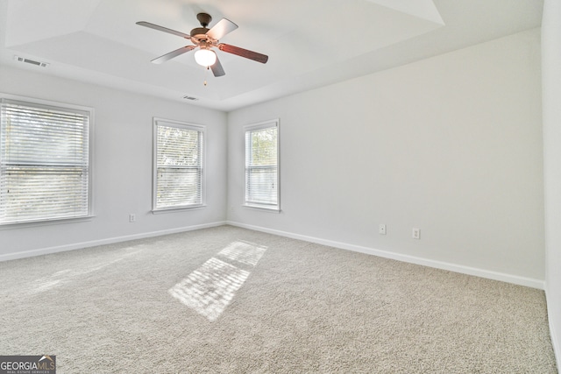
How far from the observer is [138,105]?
15.3 feet

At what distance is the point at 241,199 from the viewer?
5734 millimetres

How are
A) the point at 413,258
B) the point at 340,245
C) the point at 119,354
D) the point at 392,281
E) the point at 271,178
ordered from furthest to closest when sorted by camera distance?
the point at 271,178
the point at 340,245
the point at 413,258
the point at 392,281
the point at 119,354

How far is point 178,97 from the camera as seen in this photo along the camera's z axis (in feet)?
16.0

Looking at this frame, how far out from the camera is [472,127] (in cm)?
295

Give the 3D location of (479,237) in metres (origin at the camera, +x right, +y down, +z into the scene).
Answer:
(2.12, 0.54, 2.94)

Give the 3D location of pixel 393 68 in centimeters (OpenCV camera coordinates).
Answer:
(145, -152, 354)

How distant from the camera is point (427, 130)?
129 inches

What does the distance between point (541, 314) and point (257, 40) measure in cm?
382

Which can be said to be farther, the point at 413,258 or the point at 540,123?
the point at 413,258

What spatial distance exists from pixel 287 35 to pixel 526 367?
11.6 ft

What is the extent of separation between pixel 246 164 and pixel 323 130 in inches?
76.0

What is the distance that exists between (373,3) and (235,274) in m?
3.07

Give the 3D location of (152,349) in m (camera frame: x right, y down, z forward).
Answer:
(-0.78, 0.99, 1.69)

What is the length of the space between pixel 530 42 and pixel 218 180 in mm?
5086

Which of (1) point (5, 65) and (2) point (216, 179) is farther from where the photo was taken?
(2) point (216, 179)

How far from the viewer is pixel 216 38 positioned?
2664mm

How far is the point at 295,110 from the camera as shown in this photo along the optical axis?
4684mm

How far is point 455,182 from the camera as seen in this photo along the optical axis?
121 inches

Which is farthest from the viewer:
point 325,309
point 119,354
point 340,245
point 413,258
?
point 340,245

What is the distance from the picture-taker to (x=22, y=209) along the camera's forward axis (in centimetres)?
361

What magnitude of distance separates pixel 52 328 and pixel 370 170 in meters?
3.60

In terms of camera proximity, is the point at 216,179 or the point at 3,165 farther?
the point at 216,179
